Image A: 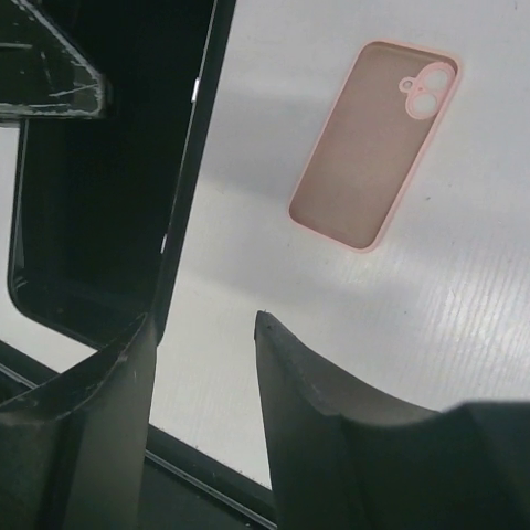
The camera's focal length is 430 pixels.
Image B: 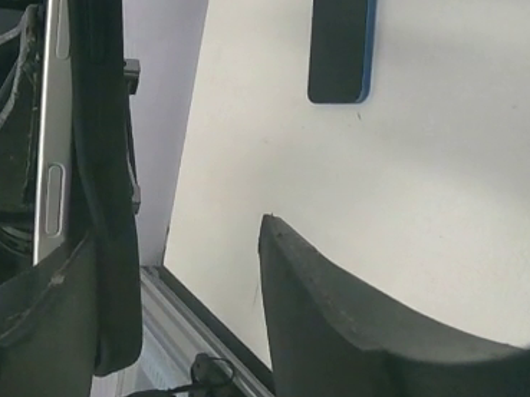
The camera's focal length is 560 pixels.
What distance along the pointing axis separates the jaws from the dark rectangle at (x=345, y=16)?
32.2 centimeters along the approach axis.
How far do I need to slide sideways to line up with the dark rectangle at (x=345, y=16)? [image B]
13.7 centimeters right to line up with the dark rectangle at (x=345, y=16).
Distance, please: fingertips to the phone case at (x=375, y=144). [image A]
24.0 centimeters away.
